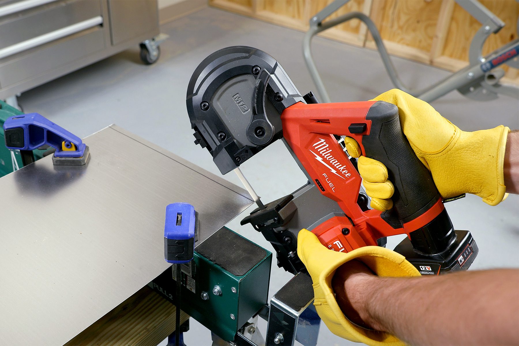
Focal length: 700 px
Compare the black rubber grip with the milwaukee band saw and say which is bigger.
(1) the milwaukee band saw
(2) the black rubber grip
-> (1)
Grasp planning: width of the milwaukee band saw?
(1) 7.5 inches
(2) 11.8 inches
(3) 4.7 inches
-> (1)
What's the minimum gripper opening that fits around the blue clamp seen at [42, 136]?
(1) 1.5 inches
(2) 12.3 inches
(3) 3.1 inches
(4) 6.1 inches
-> (1)
